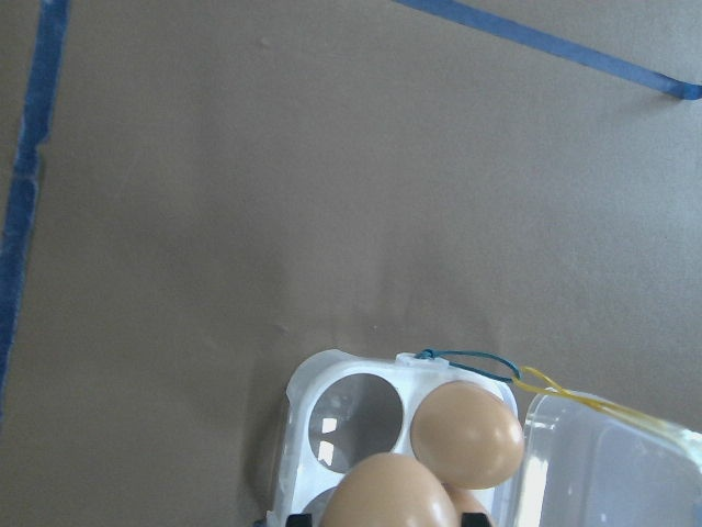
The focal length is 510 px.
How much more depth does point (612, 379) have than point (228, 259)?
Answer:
Roughly 79 mm
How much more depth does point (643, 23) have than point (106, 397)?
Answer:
Roughly 92 mm
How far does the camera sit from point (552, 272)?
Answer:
Roughly 283 mm
